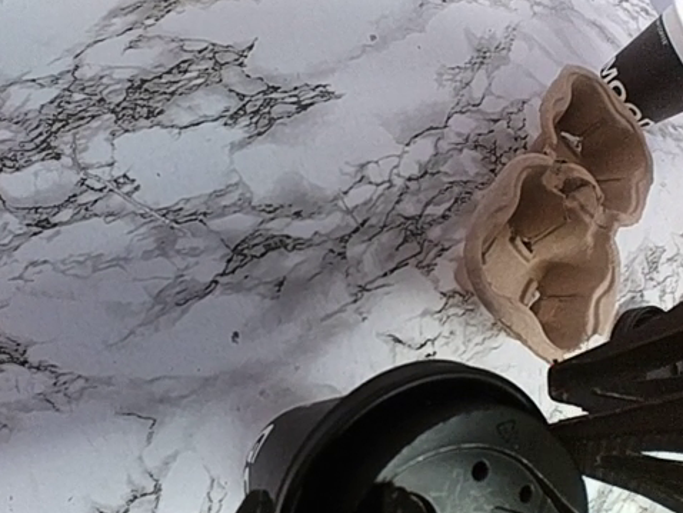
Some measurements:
Please determine whether the fitted lid at x=472, y=499 is closer to the camera than the point at x=82, y=340.
Answer: yes
Estimate the camera's range to the point at x=56, y=299. Measure in centimetres. No need to be exact. Just the number.
Answer: 18
Distance from the point at x=295, y=49 to the fitted lid at x=472, y=499, in centimetres? No need to be exact. Just the number.
Answer: 24
How much depth separates the point at x=510, y=170 from the point at x=507, y=35, in centimetres? No need to be exact. Just the number.
Answer: 11
What's the z-distance of the point at x=486, y=105 from the camera, in centimetres? No need to be exact. Just the number.
Answer: 30
Give me the direct distance from the point at x=196, y=323 to the point at x=486, y=105. Measure in centimetres. No need to be exact. Just the number.
Answer: 23
What's the depth to the point at x=295, y=49, in centimetres? No need to be exact. Just the number.
Answer: 26
I'd like the distance from the camera to the point at x=196, y=323. Measure in centimetres. No need to be exact. Just the number.
Answer: 20
